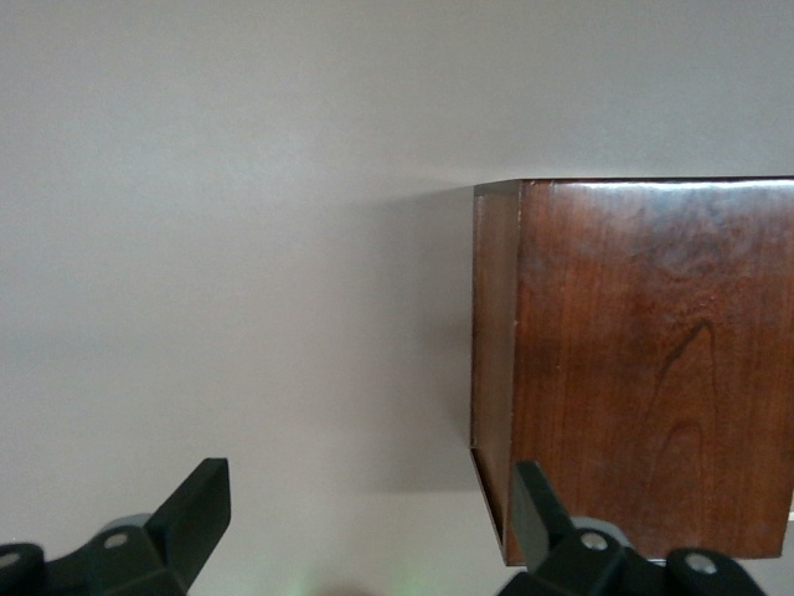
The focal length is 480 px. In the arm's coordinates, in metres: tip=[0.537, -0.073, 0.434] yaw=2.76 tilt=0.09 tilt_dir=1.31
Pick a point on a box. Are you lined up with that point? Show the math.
Box: pixel (633, 373)
Spot straight below the gripper: (388, 290)
Gap right in the picture ~ 0.207 m
Gap up in the picture ~ -0.042 m
Picture right, in the arm's axes = (cos(yaw), sin(yaw)) = (cos(2.76), sin(2.76)) = (-0.928, 0.372)
Picture up, in the arm's axes = (-sin(yaw), cos(yaw)) = (-0.372, -0.928)
Move = gap right * picture right + gap up * picture up = 0.207 * (-0.928, 0.372) + (-0.042) * (-0.372, -0.928) = (-0.176, 0.116) m
New position = tip + move = (0.537, -0.073) + (-0.176, 0.116) = (0.361, 0.043) m
Distance to move = sqrt((-0.176)**2 + 0.116**2) = 0.211 m
Lined up (within 0.02 m)? 0.211 >= 0.02, so no
